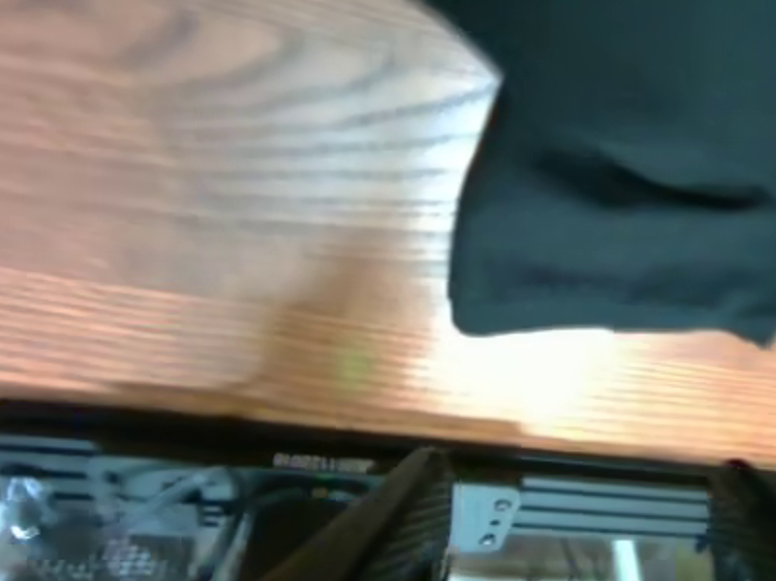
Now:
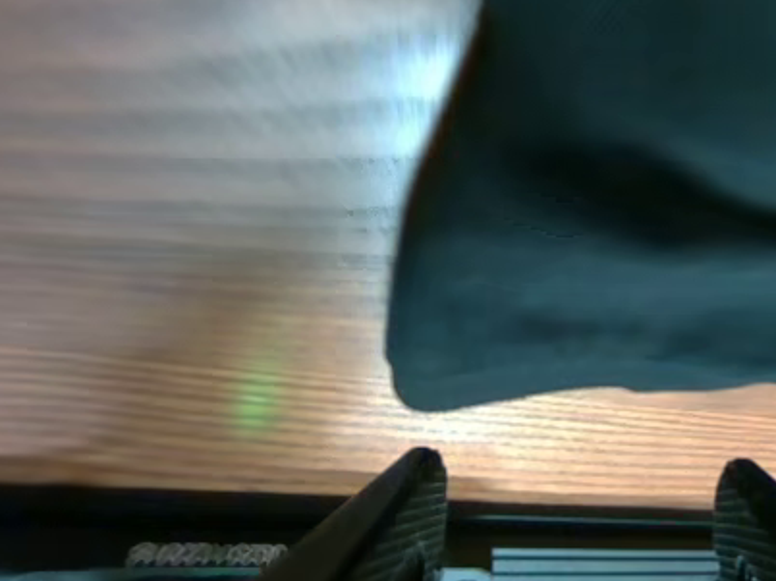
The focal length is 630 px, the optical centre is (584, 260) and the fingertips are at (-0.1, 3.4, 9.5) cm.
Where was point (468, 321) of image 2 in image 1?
[498, 269]
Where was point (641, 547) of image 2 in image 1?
[642, 485]
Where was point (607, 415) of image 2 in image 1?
[601, 363]
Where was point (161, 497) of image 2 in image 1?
[291, 429]
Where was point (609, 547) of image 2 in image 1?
[616, 483]
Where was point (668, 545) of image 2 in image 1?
[664, 485]
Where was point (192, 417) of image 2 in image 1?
[318, 359]
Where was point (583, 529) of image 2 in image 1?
[594, 472]
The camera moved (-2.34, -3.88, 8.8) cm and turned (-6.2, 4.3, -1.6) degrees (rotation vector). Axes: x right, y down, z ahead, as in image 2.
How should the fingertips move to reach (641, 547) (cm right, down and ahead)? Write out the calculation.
In image 1: (642, 485)
Lens distortion: small
Without the rotation = (642, 485) rotated by (6.2, -4.3, 1.6) degrees = (588, 411)
Parallax in y = 411 - 547 = -136 px
Pixels from centre = 411 - 260 = 151 px
Depth = (focal length * move down - pixels from centre * move ahead) / parallax = (630 * (-3.88) - 151 * 8.8) / (-136) = (-2444.4 - 1328.8) / (-136) = -3773.2 / (-136) = 27.7 cm
Right of the camera = (x - centre x) * depth / focal length = (641 - 584) * 27.7 / 630 = 2.5 cm
Down from the camera = (y - centre y) * depth / focal length = (547 - 260) * 27.7 / 630 = 12.6 cm
Offset = (right, down, depth) - fingertips = (2.5, 12.6, 27.7) - (-0.1, 3.4, 9.5) = (2.6, 9.2, 18.2) cm
Between the fingers? no
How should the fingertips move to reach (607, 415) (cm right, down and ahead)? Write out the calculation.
In image 1: (601, 363)
Lens distortion: small
Without the rotation = (601, 363) rotated by (6.2, -4.3, 1.6) degrees = (552, 294)
Parallax in y = 294 - 415 = -121 px
Pixels from centre = 294 - 260 = 34 px
Depth = (focal length * move down - pixels from centre * move ahead) / parallax = (630 * (-3.88) - 34 * 8.8) / (-121) = (-2444.4 - 299.2) / (-121) = -2743.6 / (-121) = 22.7 cm
Right of the camera = (x - centre x) * depth / focal length = (607 - 584) * 22.7 / 630 = 0.8 cm
Down from the camera = (y - centre y) * depth / focal length = (415 - 260) * 22.7 / 630 = 5.6 cm
Offset = (right, down, depth) - fingertips = (0.8, 5.6, 22.7) - (-0.1, 3.4, 9.5) = (0.9, 2.2, 13.2) cm
Between the fingers? no
